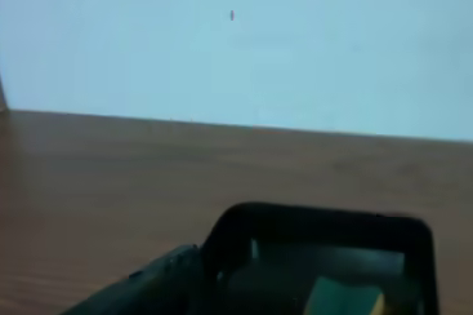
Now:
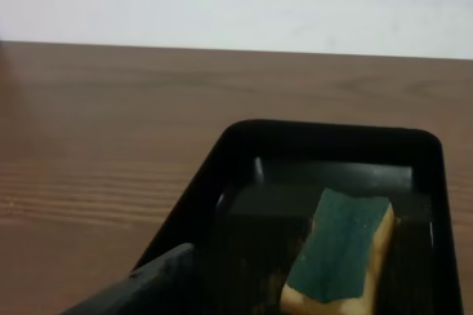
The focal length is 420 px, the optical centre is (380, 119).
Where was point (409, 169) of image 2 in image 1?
[401, 256]
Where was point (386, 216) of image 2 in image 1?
[376, 306]
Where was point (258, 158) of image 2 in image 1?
[254, 239]
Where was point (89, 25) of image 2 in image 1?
[98, 97]
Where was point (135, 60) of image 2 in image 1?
[139, 133]
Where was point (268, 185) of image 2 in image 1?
[263, 268]
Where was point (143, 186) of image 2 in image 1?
[140, 266]
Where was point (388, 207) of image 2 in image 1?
[379, 297]
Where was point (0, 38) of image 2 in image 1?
[10, 106]
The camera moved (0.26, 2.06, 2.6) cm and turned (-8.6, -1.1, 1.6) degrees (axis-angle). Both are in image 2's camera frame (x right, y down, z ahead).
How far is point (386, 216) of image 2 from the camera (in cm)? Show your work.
Match in image 1: (376, 306)
Lens distortion: small
Corrected for the turn = (376, 306) rotated by (8.6, 1.1, -1.6) degrees = (388, 235)
Parallax in y = 235 − 216 = 19 px
Pixels from centre = 235 − 119 = 116 px
Depth = (focal length × move down − pixels from centre × move ahead) / parallax = (420 × 2.06 − 116 × 2.6) / 19 = (865.2 − 301.6) / 19 = 563.6 / 19 = 29.7 cm
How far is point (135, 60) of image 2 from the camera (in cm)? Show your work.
Match in image 1: (139, 133)
Lens distortion: small
Corrected for the turn = (139, 133) rotated by (8.6, 1.1, -1.6) degrees = (148, 77)
Parallax in y = 77 − 60 = 17 px
Pixels from centre = 77 − 119 = -42 px
Depth = (focal length × move down − pixels from centre × move ahead) / parallax = (420 × 2.06 − (-42) × 2.6) / 17 = (865.2 − (-109.2)) / 17 = 974.4 / 17 = 57.3 cm
